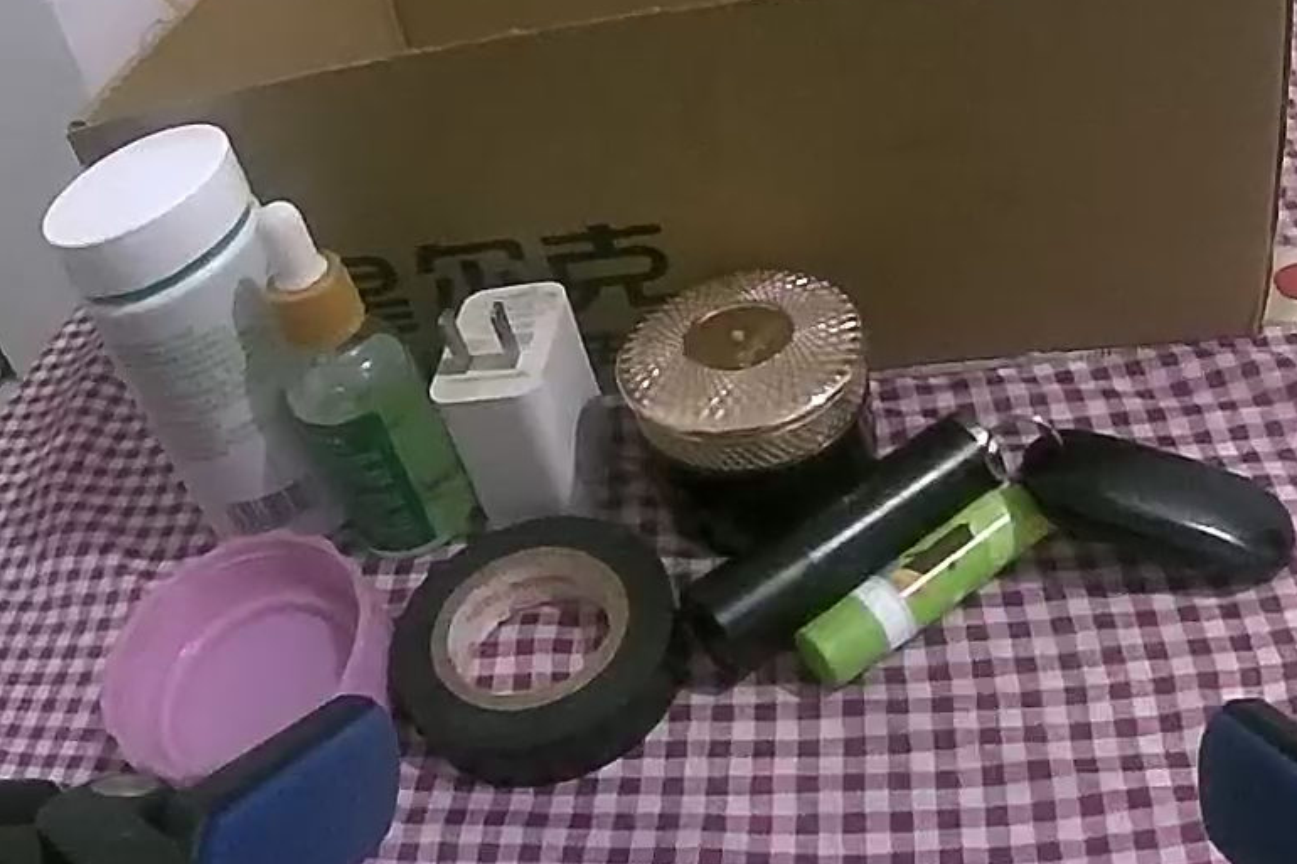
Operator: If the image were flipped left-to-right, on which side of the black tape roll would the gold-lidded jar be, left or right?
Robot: Left
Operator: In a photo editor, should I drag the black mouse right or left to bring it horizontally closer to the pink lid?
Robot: Left
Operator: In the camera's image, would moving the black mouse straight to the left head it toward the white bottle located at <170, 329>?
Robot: Yes
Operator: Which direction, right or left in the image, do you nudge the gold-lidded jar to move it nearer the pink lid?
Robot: Left
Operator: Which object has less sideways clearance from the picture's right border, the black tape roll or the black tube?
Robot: The black tube
